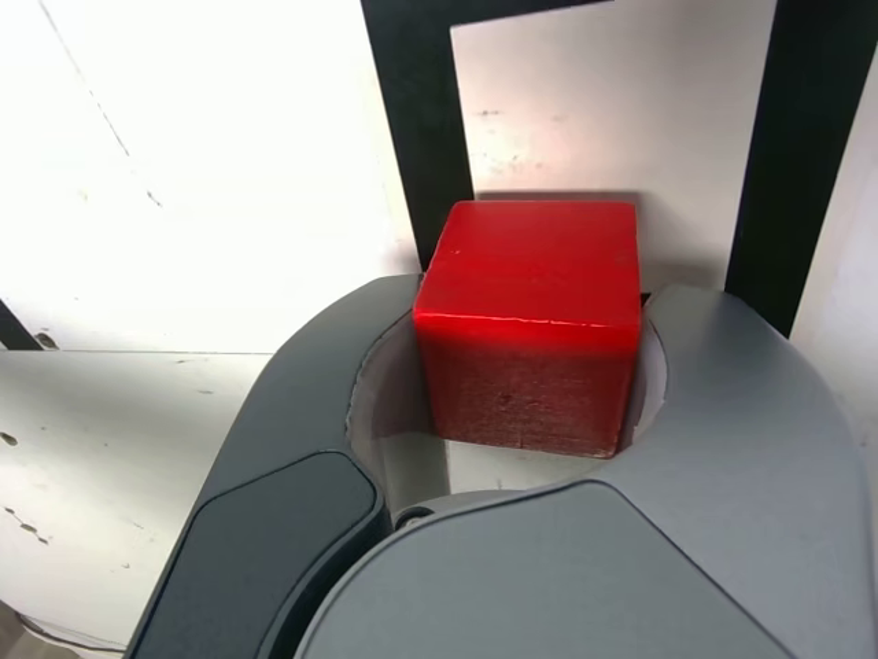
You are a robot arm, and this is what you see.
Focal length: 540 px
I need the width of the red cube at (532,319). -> 1.6 inches
